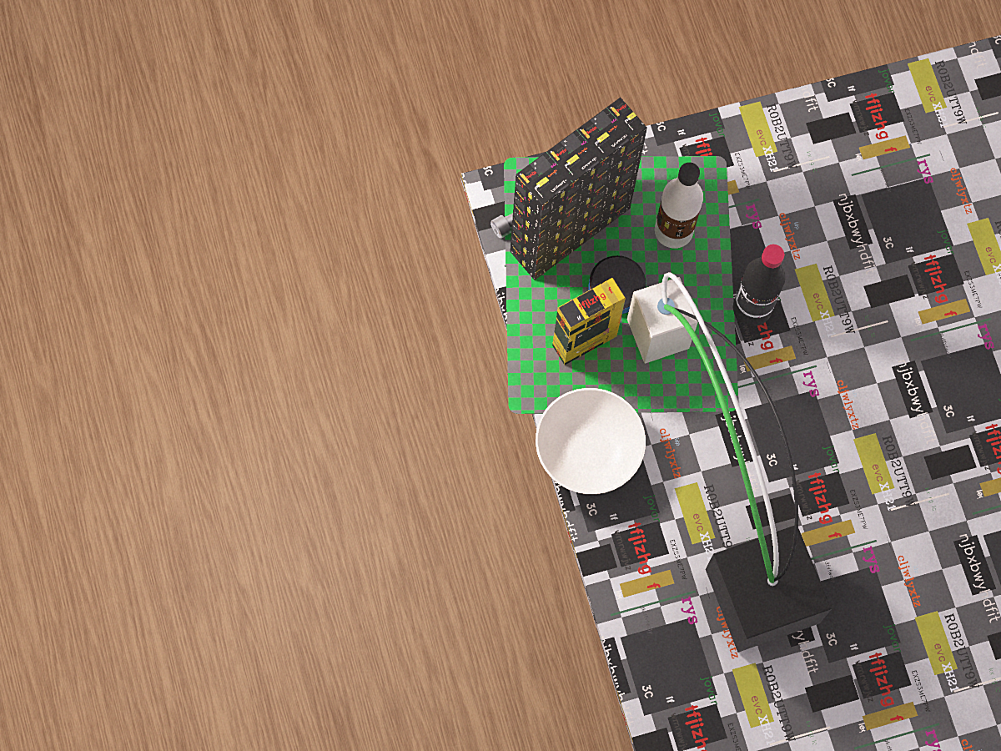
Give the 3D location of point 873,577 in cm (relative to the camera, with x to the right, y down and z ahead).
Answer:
(54.6, 29.5, 326.2)

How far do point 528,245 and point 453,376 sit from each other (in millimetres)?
1024

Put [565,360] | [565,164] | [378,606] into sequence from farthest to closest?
[378,606], [565,360], [565,164]

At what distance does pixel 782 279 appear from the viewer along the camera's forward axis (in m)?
3.237

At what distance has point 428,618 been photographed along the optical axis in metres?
4.144

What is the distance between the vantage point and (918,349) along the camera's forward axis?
3.368 meters

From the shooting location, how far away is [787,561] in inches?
120.27

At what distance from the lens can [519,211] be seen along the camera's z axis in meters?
3.212

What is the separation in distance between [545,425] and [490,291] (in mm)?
1083

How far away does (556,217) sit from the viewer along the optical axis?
10.459 ft

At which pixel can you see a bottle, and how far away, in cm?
[680, 208], 326.4 cm

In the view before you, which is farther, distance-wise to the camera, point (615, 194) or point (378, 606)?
point (378, 606)

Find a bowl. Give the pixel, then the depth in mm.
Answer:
(591,441), 3310 mm

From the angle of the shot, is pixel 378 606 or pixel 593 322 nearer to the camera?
pixel 593 322

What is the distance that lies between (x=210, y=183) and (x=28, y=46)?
476 mm

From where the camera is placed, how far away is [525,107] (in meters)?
4.457

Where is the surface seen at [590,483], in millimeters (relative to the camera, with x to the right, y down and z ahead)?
(132, 159, 3281)

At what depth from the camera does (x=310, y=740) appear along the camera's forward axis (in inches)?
160.30

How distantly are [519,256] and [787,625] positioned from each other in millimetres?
692
